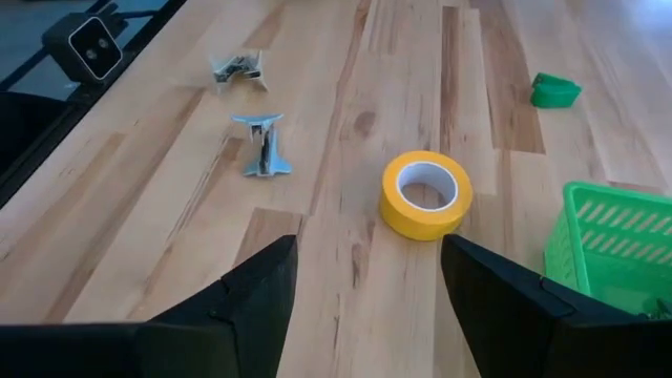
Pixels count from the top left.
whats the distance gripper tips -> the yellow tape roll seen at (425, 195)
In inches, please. 6.3
